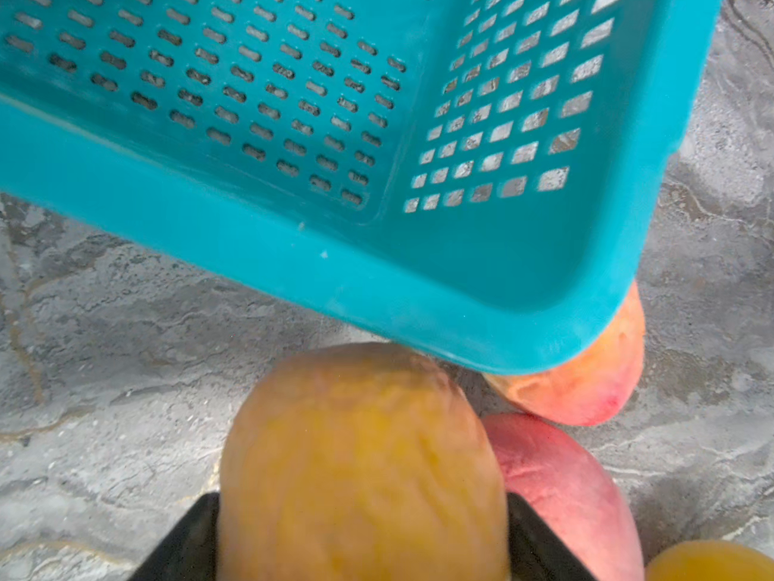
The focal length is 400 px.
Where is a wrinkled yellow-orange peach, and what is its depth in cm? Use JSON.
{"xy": [366, 562], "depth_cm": 6.8}
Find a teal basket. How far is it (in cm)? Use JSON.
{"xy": [385, 133], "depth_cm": 18.4}
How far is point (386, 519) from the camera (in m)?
0.07
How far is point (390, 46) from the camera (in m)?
0.18
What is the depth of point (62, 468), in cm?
15.5
